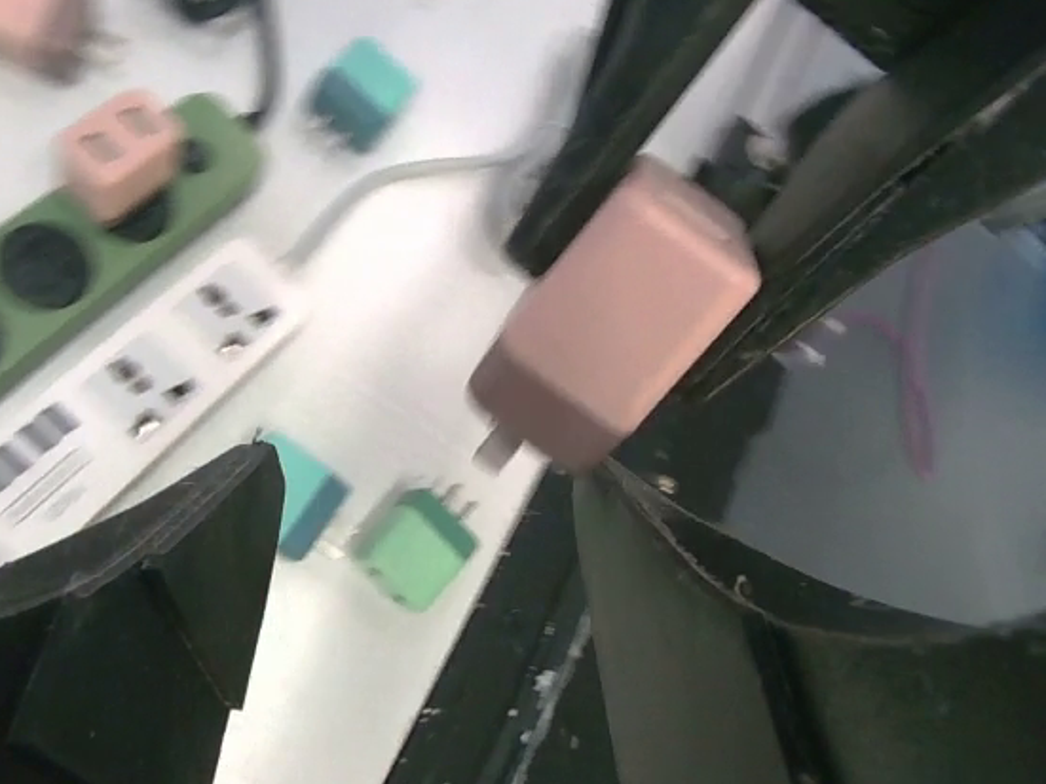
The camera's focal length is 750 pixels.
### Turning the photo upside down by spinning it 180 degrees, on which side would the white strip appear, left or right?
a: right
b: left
a

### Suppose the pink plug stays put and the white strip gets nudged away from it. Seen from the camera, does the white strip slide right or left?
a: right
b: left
b

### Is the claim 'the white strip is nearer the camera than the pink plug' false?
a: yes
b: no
a

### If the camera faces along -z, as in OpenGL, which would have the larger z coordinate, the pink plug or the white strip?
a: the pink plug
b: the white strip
a

